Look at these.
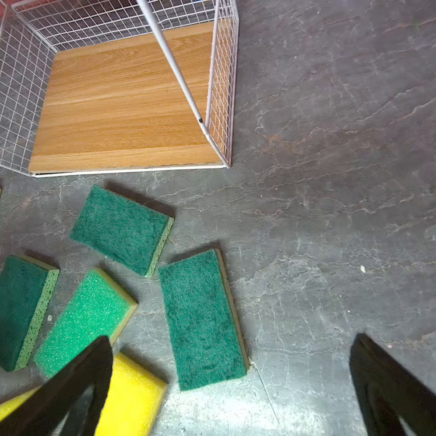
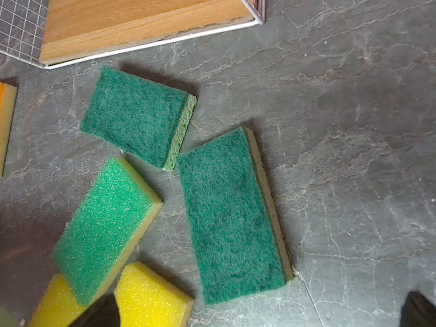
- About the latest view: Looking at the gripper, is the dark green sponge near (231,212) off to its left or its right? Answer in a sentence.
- Horizontally, the dark green sponge near (231,212) is offset from the gripper to the left.
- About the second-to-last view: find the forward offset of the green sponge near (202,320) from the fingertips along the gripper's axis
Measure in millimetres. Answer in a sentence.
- Along the gripper's pointing direction, the green sponge near (202,320) lies ahead of the fingertips by 112 mm.
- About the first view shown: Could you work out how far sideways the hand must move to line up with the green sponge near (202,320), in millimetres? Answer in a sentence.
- For the fingers to line up with the green sponge near (202,320), the hand should shift 23 mm to the left.
